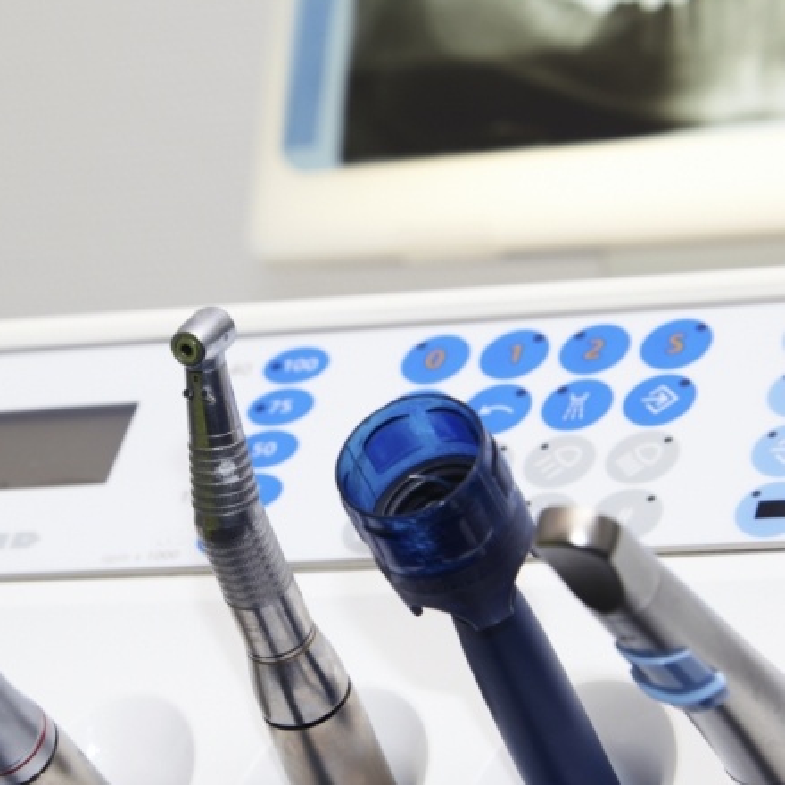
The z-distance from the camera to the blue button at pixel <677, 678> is fifty-one centimetres.
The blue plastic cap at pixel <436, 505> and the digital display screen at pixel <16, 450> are thirty centimetres apart.
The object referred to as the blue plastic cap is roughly five centimetres long.
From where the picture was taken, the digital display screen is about eighty centimetres away.
